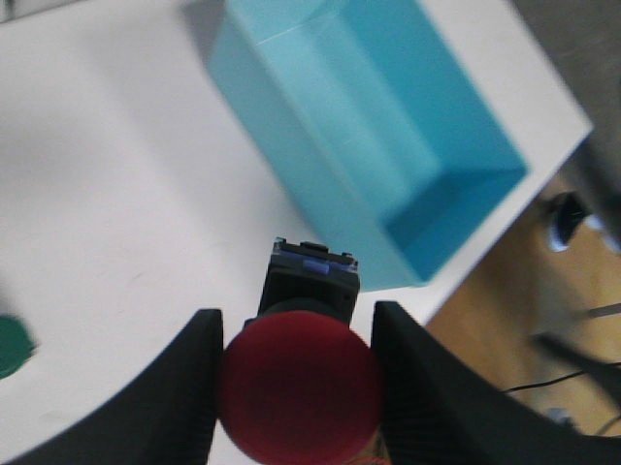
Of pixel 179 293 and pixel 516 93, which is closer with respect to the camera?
pixel 179 293

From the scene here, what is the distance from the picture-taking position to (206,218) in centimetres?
46.8

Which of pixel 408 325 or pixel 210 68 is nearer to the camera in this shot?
pixel 408 325

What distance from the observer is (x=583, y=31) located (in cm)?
95.4

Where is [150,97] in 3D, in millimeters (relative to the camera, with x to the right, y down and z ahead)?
(-159, -113, 477)

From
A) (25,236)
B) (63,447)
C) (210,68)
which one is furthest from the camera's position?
(210,68)

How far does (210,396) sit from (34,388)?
0.338m

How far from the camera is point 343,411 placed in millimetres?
99

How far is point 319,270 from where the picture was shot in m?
0.152

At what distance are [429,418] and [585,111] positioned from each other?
94.7 cm

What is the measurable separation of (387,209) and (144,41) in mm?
326

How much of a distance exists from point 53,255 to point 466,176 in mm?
476

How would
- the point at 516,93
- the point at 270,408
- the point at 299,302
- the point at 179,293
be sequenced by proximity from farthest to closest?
the point at 516,93 > the point at 179,293 > the point at 299,302 > the point at 270,408

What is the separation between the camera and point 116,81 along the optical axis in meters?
0.465

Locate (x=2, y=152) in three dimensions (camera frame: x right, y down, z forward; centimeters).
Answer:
(-25.7, -4.9, 40.0)

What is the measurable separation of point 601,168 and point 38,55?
0.859 metres

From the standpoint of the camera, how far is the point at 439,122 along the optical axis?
1.985 ft

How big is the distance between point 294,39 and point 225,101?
12.8 cm

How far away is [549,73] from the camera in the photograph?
2.781ft

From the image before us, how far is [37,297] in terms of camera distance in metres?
0.381

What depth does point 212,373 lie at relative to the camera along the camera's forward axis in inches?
4.05

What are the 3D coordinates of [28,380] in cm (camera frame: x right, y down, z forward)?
(-21.4, 12.8, 36.3)

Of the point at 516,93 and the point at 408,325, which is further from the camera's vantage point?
the point at 516,93
